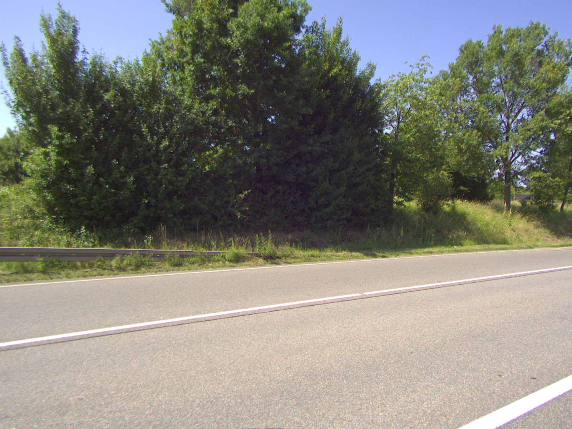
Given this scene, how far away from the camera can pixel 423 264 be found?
10.6 meters

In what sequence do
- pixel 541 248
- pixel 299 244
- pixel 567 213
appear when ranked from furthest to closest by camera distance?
pixel 567 213 > pixel 541 248 > pixel 299 244

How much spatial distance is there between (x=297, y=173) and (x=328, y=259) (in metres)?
5.61

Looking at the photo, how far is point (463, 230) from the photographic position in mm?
22413

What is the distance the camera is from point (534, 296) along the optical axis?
6725 millimetres

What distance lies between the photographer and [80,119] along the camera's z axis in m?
11.5

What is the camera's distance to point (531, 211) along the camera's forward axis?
32689 mm

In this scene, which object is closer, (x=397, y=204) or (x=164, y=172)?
(x=164, y=172)

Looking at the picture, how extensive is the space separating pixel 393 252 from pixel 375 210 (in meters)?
5.88

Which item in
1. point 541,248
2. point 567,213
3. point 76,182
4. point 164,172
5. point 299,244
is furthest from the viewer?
point 567,213

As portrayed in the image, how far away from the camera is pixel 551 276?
8.90 metres

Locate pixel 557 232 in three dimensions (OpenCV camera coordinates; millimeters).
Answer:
(20910, 1383, 27649)

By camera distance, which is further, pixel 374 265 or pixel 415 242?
pixel 415 242

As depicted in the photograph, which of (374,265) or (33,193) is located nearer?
(374,265)

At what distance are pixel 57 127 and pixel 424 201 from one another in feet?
70.7

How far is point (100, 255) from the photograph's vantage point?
864 cm

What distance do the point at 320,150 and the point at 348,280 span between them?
9.87 meters

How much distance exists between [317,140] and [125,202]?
8945mm

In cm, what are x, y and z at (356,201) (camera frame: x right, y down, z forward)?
(343, -62, 1716)

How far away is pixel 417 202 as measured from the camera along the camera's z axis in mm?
24651

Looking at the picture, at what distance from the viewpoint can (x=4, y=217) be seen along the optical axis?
1057 cm

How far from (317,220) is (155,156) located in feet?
25.5

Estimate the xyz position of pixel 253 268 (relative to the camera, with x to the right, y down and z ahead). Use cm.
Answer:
(-88, 139, 937)
